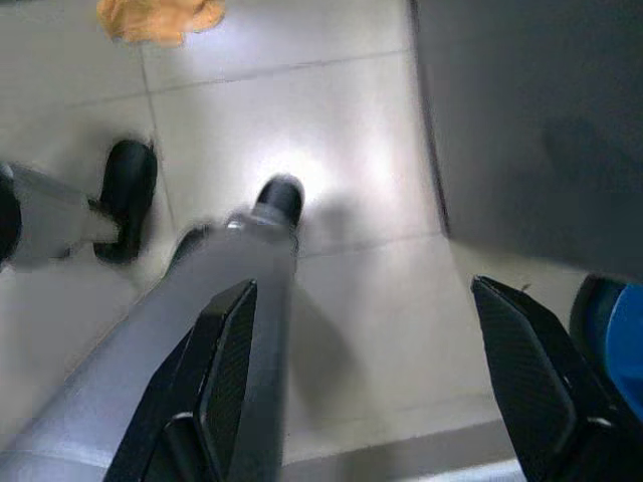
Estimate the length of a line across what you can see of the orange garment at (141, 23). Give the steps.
Real span ≈ 16.1 cm
Opposite edges: (100, 23), (218, 23)
Apparent span = 218 - 100 = 118 px
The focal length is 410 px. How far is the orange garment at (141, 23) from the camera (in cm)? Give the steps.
Depth = focal length · real span / apparent span = 410 · 16.1 / 118 = 55.9 cm
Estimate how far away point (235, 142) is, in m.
0.62
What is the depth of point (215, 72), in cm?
60.4
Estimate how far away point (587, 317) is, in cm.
64.4
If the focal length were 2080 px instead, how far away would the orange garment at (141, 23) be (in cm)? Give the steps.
Depth = focal length · real span / apparent span = 2080 · 16.1 / 118 = 283.8 cm
